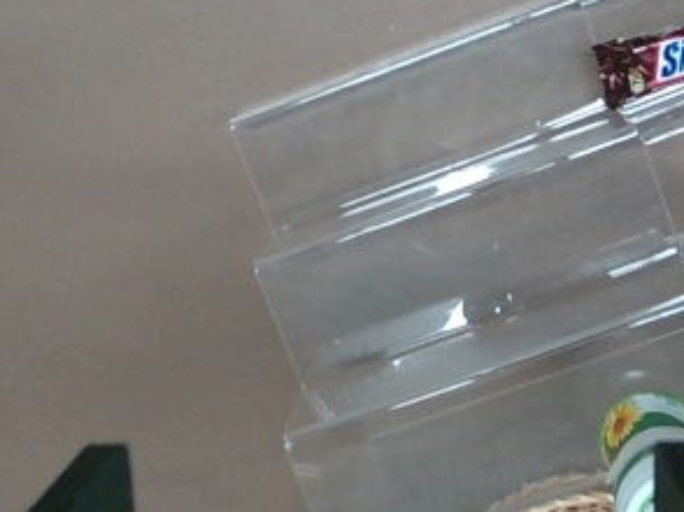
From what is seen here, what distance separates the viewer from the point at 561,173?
1.641ft

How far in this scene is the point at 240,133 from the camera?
592 mm

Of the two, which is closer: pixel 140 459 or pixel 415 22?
pixel 415 22

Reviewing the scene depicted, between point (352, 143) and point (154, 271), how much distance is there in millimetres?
155

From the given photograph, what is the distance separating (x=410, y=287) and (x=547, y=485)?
0.142m

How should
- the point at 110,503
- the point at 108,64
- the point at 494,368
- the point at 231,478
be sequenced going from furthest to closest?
1. the point at 231,478
2. the point at 108,64
3. the point at 494,368
4. the point at 110,503

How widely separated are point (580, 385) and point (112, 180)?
32.0 cm

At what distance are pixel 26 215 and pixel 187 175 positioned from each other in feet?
0.347

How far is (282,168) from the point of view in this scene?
595 mm

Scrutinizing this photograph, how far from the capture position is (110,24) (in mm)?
587

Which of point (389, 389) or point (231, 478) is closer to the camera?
point (389, 389)

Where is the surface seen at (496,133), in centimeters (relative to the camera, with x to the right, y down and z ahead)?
(9.7, -7.6, 57.1)

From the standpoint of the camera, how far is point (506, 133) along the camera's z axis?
22.43 inches

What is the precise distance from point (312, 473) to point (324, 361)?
8.6cm

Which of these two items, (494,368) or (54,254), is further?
(54,254)

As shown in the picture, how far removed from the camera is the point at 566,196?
1.629ft

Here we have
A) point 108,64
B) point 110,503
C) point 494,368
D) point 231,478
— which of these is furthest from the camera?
point 231,478

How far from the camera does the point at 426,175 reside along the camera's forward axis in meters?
0.579

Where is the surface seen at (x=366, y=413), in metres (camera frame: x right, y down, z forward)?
(0.015, 0.087, 0.533)

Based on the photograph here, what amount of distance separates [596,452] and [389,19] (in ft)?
0.928

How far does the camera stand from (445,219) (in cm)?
56.8

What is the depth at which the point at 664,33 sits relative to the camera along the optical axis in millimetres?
501

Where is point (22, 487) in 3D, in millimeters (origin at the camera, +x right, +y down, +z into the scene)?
(-207, 149, 670)
